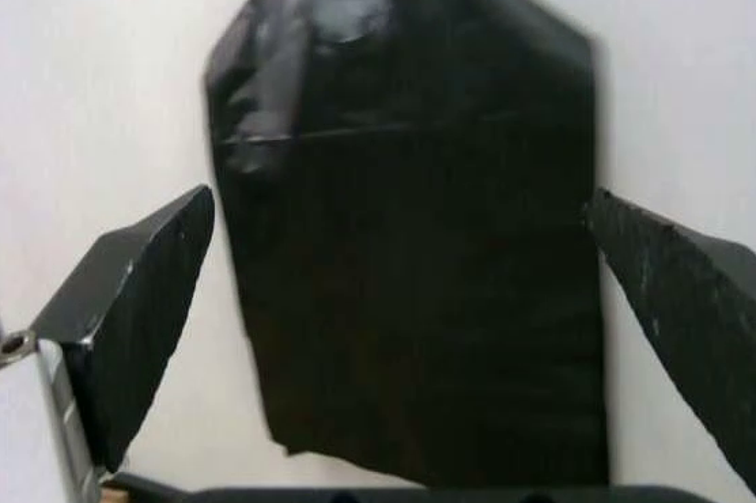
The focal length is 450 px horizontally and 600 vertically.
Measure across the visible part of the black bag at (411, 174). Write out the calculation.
Actual span ≈ 29.7 cm
Edges: (218, 181), (593, 169)
Span in the image = √((593 − 218)² + (181 − 169)²) = 375 px
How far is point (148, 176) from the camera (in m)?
0.515
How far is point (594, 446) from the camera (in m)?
0.329
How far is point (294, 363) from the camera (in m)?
0.434
